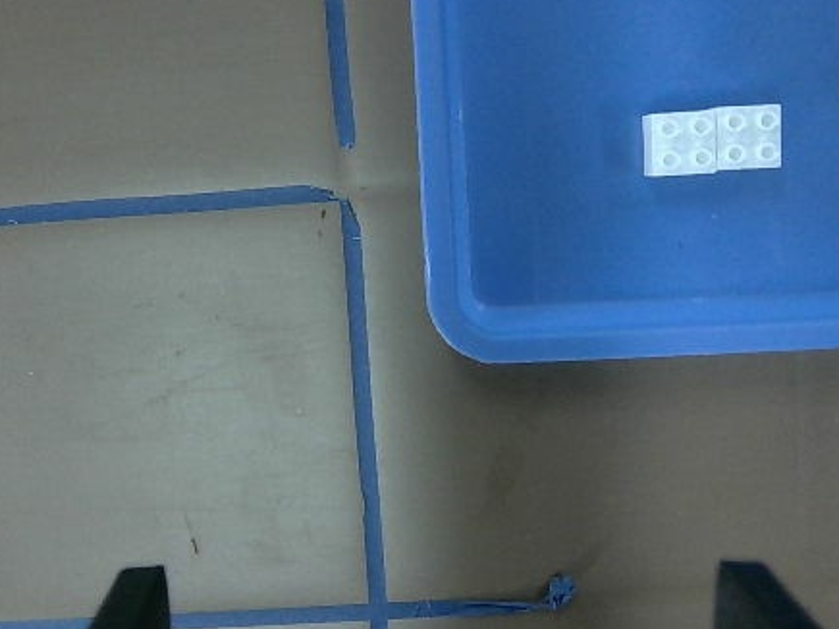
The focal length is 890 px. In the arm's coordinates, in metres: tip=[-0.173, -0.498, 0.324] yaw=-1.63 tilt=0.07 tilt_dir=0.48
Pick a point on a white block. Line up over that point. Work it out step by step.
White block: at (677, 141)
Spot straight below the gripper: (425, 322)
Offset right in the image ≈ 0.130 m
Offset up in the image ≈ 0.094 m
Image right, in the arm's axes = (cos(yaw), sin(yaw)) = (cos(-1.63), sin(-1.63)) = (-0.059, -0.998)
Image up, in the arm's axes = (-sin(yaw), cos(yaw)) = (0.998, -0.059)
Move = offset right * image right + offset up * image up = 0.130 * (-0.059, -0.998) + 0.094 * (0.998, -0.059) = (0.086, -0.135) m
Goal = tip + move = (-0.173, -0.498) + (0.086, -0.135) = (-0.087, -0.633) m
Distance to move = sqrt(0.086^2 + (-0.135)^2) = 0.160 m
Lined up to begin with (within 0.02 m)? 0.160 >= 0.02, so no
